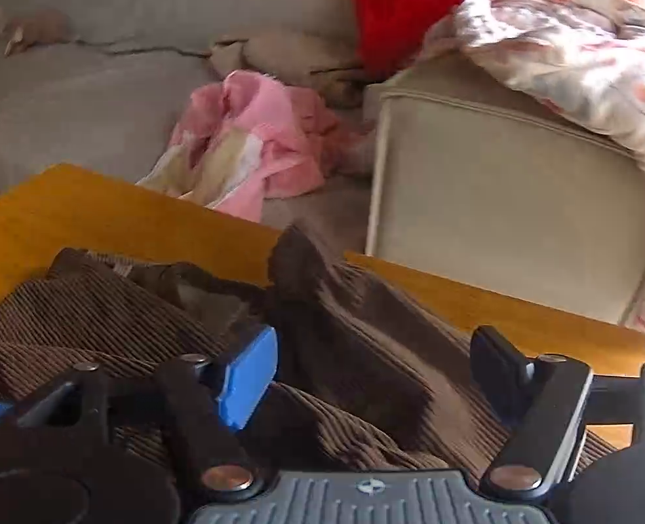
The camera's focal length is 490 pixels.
what is distance of the floral blanket at 615,71 to the camera
24.2 cm
The yellow table at 4,227 or the spot at 399,506: which one is farther away from the camera?
the yellow table at 4,227
Find the depth of the sofa at 496,195.
34.9 cm
Tell me the distance between the floral blanket at 615,71 and the yellow table at 4,227.
50.1 cm
